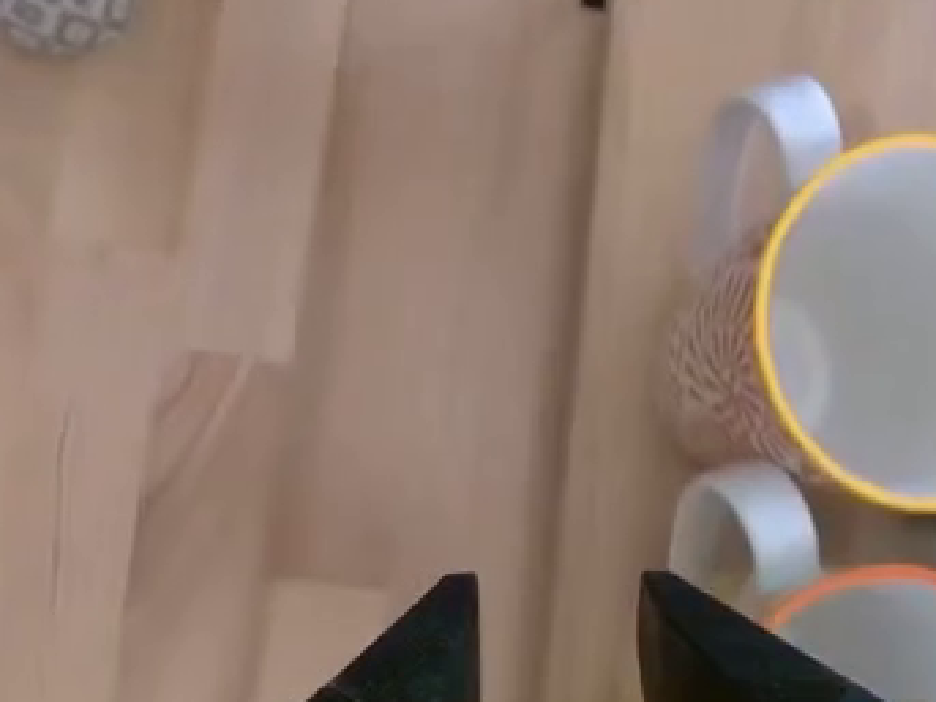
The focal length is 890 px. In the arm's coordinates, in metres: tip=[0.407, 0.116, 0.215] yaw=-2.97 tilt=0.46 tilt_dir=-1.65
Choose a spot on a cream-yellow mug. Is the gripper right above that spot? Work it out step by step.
Cream-yellow mug: pixel (923, 326)
Spot straight below the gripper: (437, 551)
Gap right in the image ≈ 0.111 m
Gap up in the image ≈ 0.058 m
Image right, in the arm's axes = (cos(yaw), sin(yaw)) = (cos(-2.97), sin(-2.97)) = (-0.985, -0.171)
Image up, in the arm's axes = (-sin(yaw), cos(yaw)) = (0.171, -0.985)
Move = gap right × image right + gap up × image up = 0.111 × (-0.985, -0.171) + 0.058 × (0.171, -0.985) = (-0.099, -0.076) m
New position = tip + move = (0.407, 0.116) + (-0.099, -0.076) = (0.308, 0.040) m
Distance to move = √((-0.099)² + (-0.076)²) = 0.125 m
Lined up (within 0.02 m)? 0.125 ≥ 0.02, so no
